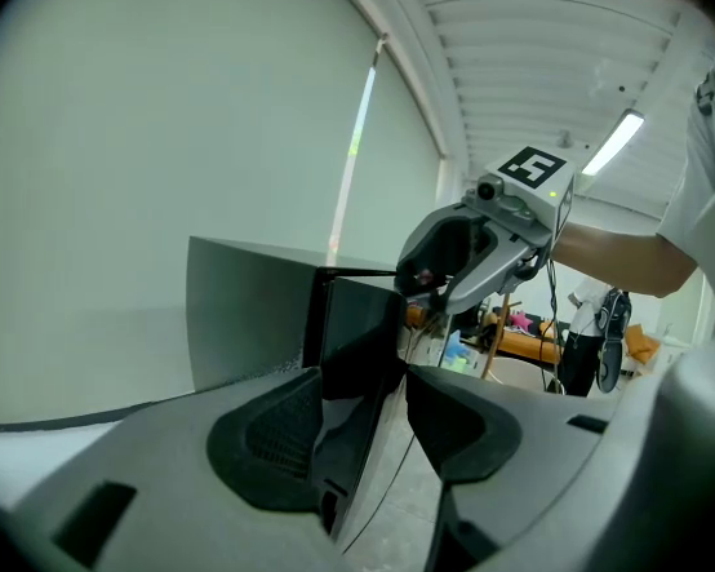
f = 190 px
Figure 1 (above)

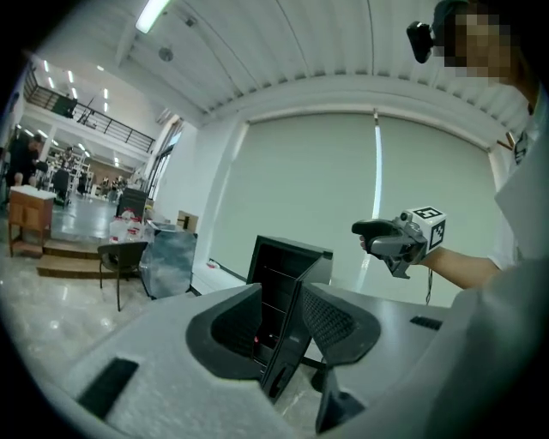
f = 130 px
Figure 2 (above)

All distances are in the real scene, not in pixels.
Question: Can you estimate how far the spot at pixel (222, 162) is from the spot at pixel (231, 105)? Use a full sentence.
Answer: As the crow flies, the spot at pixel (231, 105) to the spot at pixel (222, 162) is 102.7 cm.

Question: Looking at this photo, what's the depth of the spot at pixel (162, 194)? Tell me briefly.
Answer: The spot at pixel (162, 194) sits 224.7 cm from the camera.

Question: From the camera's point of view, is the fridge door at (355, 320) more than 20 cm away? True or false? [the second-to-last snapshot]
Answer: False

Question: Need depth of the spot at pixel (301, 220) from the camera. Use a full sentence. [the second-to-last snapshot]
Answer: The spot at pixel (301, 220) appears at a camera distance of 76.9 cm.

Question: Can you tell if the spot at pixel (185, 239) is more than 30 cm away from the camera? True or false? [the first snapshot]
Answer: True

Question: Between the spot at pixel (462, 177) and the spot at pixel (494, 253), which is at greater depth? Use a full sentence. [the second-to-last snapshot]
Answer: When the spot at pixel (462, 177) and the spot at pixel (494, 253) are compared by camera distance, the farther is the spot at pixel (462, 177).

